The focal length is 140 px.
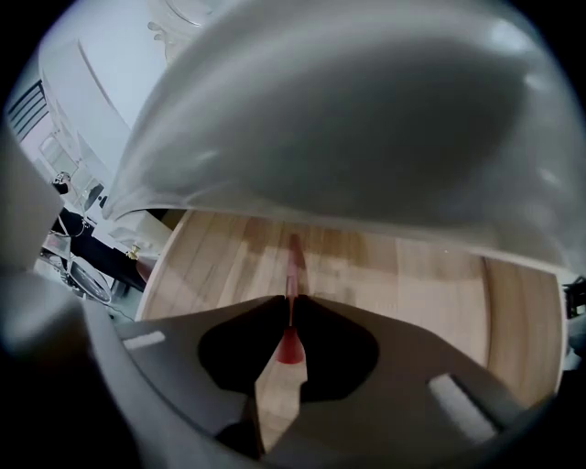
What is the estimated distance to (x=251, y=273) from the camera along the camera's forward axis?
0.544ft

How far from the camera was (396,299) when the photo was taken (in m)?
0.11

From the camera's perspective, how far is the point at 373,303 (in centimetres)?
11.6

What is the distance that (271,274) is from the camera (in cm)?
16.1

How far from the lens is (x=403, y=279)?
0.383 feet

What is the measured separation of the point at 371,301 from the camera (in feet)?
0.39

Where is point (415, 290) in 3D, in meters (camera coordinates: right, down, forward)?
(0.122, 0.058, 0.107)

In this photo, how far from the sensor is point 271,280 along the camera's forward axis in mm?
157

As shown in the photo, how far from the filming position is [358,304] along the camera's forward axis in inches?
4.76
